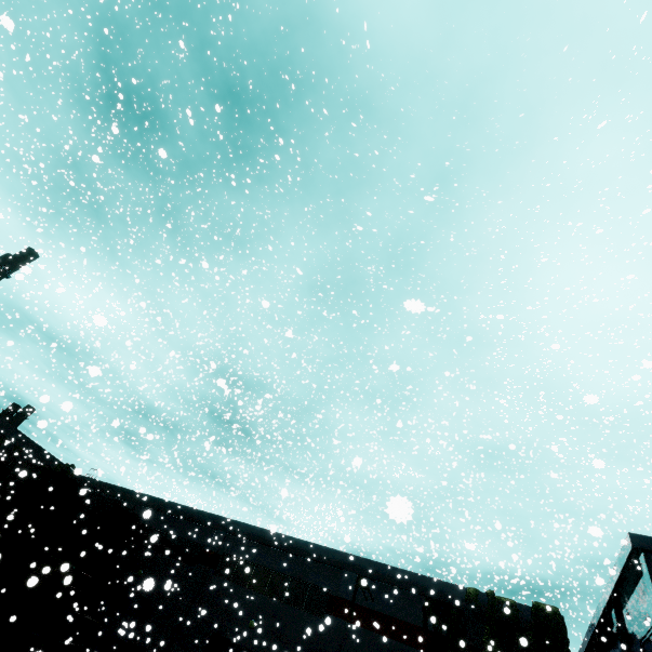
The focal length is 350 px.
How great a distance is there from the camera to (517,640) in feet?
58.6

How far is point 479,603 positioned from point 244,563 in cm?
1567

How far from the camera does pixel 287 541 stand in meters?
25.2

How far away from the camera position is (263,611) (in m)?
22.4

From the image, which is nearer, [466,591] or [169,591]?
[466,591]

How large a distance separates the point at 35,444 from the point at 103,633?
19.1 metres

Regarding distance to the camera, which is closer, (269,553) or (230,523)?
(269,553)

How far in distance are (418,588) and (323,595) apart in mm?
6079

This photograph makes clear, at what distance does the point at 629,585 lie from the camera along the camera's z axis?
72.2ft

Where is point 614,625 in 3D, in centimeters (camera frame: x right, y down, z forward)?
(2017, 2105, 2476)

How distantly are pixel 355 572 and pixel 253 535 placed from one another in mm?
8349

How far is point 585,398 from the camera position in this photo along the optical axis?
3594mm

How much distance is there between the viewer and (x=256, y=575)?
24259 mm

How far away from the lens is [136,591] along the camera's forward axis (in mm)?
25751

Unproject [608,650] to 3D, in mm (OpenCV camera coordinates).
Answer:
(22858, 26418, 28685)

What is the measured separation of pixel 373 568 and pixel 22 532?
69.1 ft

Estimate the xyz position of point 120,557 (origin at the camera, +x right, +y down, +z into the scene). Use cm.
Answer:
(-1716, 1933, 2837)

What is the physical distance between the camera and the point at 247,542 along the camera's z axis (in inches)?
1031

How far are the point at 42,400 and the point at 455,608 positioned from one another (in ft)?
76.0

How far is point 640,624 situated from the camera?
70.2 feet

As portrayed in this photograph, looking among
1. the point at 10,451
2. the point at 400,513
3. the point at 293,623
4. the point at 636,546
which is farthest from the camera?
the point at 10,451

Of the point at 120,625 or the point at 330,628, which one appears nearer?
the point at 330,628

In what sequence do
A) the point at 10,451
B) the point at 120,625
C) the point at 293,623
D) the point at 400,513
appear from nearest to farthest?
1. the point at 400,513
2. the point at 293,623
3. the point at 120,625
4. the point at 10,451
